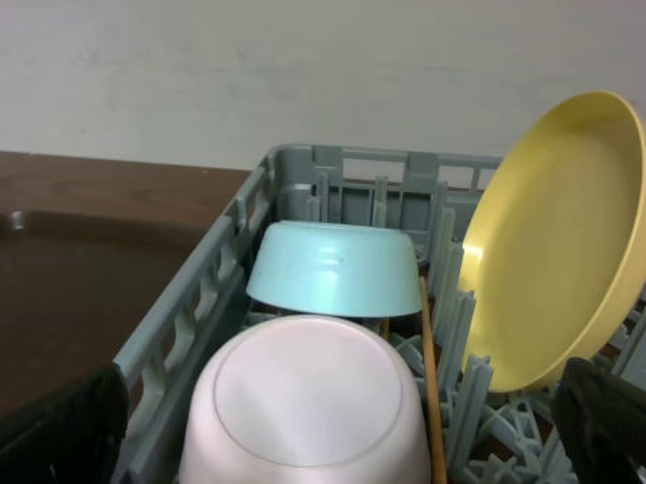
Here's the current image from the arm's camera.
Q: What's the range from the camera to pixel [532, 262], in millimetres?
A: 286
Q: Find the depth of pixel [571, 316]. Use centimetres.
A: 22.9
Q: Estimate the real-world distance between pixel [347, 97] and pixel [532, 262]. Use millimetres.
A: 363
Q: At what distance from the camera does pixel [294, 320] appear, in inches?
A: 8.8
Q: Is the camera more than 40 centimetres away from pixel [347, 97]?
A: yes
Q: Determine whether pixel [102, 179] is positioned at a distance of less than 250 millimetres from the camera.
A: no
